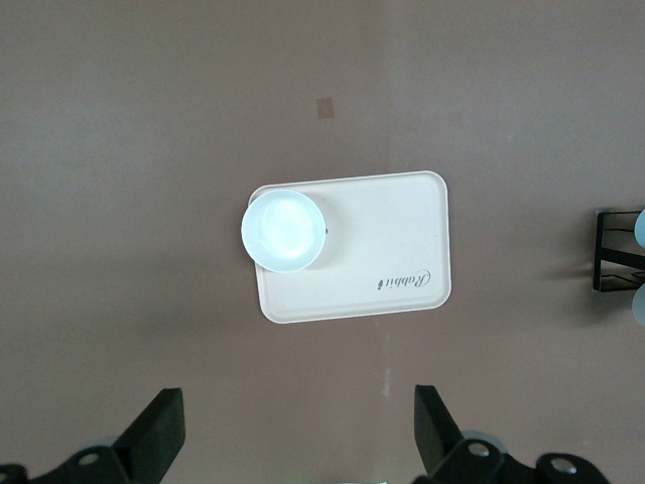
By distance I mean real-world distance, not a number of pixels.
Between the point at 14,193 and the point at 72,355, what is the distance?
26.6cm

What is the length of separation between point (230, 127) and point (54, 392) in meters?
0.516

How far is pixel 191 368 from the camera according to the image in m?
0.636

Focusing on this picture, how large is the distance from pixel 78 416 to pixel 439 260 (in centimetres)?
64.7

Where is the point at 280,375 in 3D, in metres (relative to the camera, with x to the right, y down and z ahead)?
(-0.074, 0.213, 0.644)

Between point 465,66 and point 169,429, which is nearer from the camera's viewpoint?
point 169,429

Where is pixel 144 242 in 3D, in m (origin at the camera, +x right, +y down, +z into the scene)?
(-0.280, -0.006, 0.601)

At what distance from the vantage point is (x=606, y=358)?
663 mm

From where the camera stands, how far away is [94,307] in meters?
0.614

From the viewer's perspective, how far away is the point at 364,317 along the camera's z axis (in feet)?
2.082

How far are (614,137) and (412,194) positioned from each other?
0.328m

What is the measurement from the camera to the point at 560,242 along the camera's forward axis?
0.628 metres

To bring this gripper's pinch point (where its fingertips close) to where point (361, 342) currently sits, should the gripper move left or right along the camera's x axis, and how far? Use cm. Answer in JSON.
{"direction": "right", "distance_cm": 6.9}

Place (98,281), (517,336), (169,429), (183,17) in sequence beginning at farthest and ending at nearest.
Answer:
(517,336) > (98,281) > (183,17) > (169,429)

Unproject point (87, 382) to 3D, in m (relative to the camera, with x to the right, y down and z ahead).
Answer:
(-0.390, 0.223, 0.633)

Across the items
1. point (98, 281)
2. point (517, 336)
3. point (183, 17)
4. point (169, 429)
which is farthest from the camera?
point (517, 336)

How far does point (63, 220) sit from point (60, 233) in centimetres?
2.1

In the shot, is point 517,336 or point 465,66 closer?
point 465,66

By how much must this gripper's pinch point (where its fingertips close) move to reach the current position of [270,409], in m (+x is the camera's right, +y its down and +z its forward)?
(-0.082, 0.212, 0.489)

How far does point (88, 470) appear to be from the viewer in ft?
0.323

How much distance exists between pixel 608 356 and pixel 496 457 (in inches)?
28.56

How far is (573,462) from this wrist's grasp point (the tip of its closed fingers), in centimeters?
10.0

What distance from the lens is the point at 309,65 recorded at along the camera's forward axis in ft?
1.867

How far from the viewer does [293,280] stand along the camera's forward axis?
62.1 cm

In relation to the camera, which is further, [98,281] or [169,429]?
[98,281]

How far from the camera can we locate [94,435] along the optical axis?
647 millimetres

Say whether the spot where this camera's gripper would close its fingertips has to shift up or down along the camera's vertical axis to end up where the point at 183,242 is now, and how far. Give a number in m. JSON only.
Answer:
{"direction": "up", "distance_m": 0.068}
